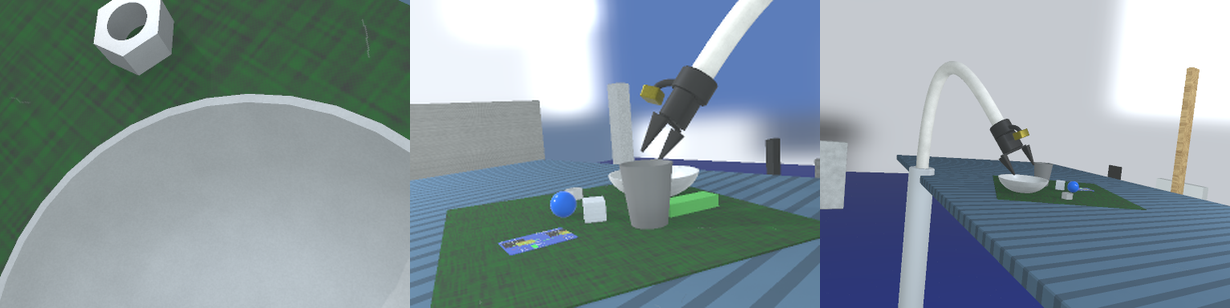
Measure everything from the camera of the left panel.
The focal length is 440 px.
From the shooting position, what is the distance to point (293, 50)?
192 millimetres

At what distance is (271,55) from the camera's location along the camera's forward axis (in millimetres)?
195

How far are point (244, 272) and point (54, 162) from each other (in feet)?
0.352

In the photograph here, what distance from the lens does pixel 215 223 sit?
6.64 inches

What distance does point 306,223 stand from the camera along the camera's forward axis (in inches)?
6.18

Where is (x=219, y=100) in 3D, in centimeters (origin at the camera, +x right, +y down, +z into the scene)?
(0.5, -1.7, 14.7)

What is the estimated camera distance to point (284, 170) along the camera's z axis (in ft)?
0.511

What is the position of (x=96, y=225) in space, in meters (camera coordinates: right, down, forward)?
(-0.041, 0.027, 0.164)

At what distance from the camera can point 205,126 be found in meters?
0.154

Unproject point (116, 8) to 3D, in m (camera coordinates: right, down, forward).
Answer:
(-0.042, -0.068, 0.209)

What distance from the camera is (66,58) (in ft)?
0.756

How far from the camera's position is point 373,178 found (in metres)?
0.138

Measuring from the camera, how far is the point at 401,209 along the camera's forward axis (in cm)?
13.4
